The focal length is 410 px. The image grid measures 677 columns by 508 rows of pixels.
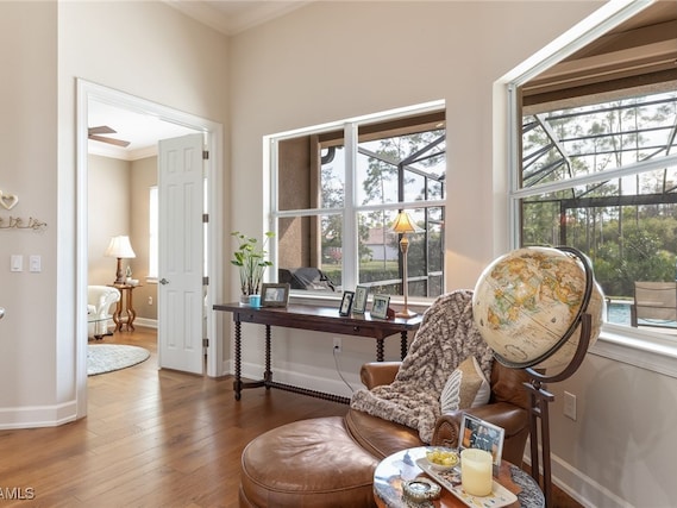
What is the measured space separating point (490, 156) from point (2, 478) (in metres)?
3.36

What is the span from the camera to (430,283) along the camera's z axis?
3180mm

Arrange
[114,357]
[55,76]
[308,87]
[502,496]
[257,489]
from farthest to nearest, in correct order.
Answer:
[114,357], [308,87], [55,76], [257,489], [502,496]

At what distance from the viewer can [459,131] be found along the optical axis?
289 centimetres

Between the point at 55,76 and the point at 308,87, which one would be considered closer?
the point at 55,76

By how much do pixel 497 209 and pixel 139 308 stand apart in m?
5.96

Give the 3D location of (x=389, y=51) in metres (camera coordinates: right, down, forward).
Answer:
(0.39, -1.57, 3.21)

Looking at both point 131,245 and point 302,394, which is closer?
point 302,394

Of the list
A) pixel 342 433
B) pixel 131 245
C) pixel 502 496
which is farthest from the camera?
pixel 131 245

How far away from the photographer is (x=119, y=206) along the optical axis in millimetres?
6745

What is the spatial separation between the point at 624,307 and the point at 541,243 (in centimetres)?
61

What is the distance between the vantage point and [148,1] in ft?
11.4

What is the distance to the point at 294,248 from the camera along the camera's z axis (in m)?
3.93

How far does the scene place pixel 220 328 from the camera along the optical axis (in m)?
4.02

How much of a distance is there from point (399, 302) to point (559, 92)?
1.77 meters

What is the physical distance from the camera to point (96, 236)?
640 centimetres

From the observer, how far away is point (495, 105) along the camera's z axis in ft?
8.86

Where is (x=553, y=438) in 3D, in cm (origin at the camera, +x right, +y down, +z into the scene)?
(117, 100, 227)

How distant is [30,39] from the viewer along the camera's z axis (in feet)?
9.29

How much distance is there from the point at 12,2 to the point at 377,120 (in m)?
2.69

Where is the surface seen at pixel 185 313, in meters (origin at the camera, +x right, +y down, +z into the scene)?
(-1.53, 0.59, 4.11)

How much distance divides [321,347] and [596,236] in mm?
2240

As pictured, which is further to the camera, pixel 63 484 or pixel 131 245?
pixel 131 245
